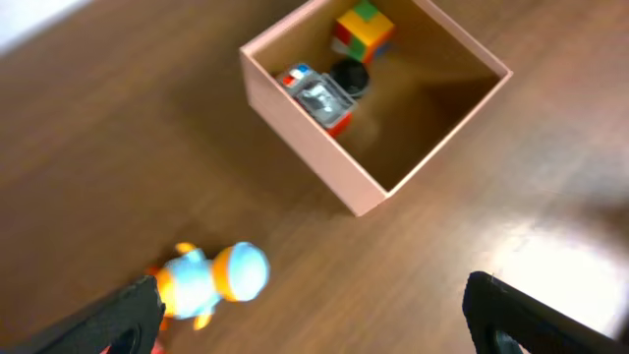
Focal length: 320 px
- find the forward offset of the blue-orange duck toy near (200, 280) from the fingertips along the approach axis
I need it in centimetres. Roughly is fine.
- 15 cm
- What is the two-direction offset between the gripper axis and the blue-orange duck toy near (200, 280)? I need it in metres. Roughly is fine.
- Left by 0.11 m, down by 0.14 m
